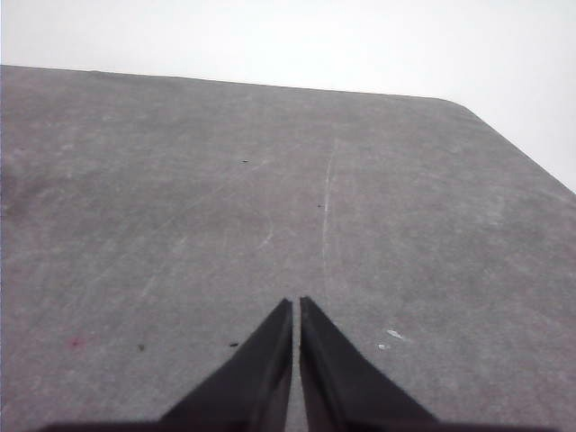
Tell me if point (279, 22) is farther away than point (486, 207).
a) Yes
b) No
a) Yes
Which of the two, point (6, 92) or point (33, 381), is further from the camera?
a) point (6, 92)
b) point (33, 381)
a) point (6, 92)
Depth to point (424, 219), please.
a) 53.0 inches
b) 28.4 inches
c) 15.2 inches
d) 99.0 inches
c) 15.2 inches
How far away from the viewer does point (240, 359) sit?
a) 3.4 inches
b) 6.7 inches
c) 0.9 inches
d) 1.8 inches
a) 3.4 inches
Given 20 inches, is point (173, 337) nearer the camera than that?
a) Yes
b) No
a) Yes
